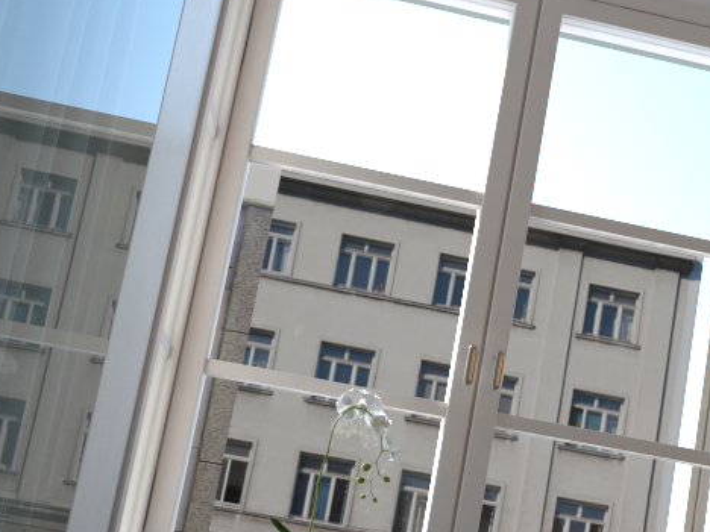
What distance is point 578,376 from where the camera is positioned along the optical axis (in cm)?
5777

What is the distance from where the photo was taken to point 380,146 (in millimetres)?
30831

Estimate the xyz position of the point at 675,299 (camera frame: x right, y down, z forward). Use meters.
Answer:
(13.83, 1.38, 57.08)

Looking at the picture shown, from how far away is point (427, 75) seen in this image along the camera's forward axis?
100 feet

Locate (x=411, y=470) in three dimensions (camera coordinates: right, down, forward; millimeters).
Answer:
(2477, 9024, 58855)

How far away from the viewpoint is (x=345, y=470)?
5959cm

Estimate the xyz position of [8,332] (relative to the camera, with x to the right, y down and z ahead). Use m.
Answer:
(-0.38, 0.08, 1.52)

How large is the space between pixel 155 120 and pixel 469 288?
3.82 feet

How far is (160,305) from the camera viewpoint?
8.75ft

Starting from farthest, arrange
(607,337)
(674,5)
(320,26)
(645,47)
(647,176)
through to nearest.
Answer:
(607,337), (645,47), (320,26), (647,176), (674,5)

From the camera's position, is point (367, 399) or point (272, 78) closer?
point (367, 399)

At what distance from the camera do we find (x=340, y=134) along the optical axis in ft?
102

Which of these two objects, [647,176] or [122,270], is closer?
[122,270]

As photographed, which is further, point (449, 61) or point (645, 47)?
point (645, 47)

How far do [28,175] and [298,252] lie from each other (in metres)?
60.9

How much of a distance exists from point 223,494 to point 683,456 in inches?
2299

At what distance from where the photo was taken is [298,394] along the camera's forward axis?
6092 centimetres

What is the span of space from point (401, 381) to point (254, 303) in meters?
7.45

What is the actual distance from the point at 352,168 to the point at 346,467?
187ft

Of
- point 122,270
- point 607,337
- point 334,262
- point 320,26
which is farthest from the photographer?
point 334,262

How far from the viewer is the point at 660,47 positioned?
3738 cm

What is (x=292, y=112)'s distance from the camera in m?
31.3

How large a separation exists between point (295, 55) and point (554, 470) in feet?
101
